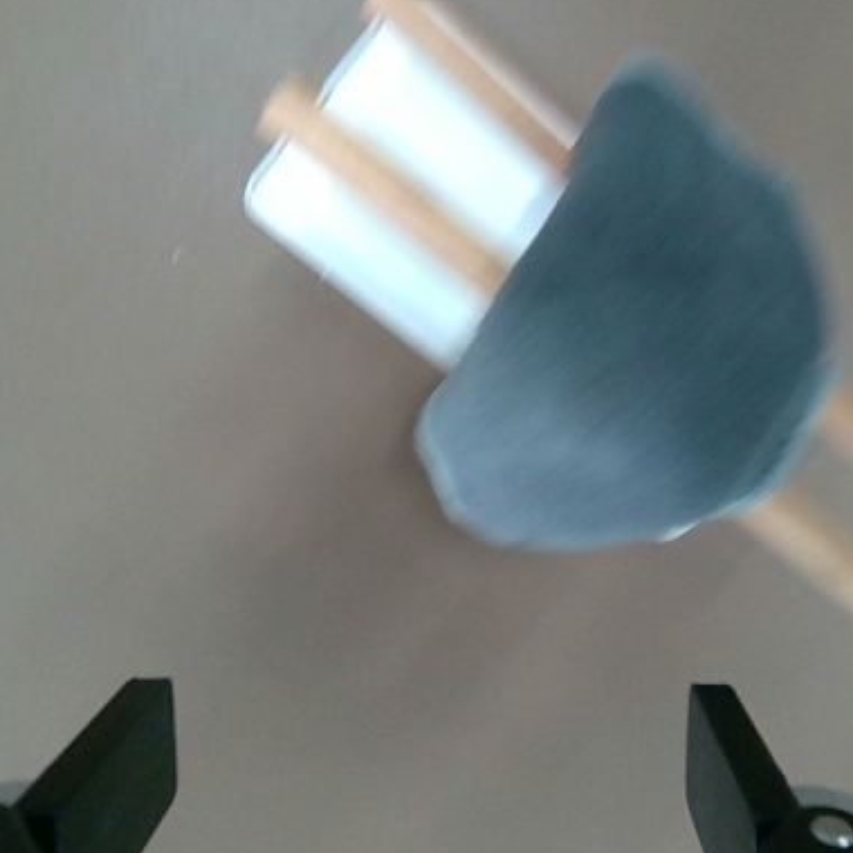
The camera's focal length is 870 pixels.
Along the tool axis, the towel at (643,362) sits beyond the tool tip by 0.045 m.
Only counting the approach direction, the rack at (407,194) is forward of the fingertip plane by 0.130 m.
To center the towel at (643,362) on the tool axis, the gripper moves 0.046 m right and 0.061 m up.
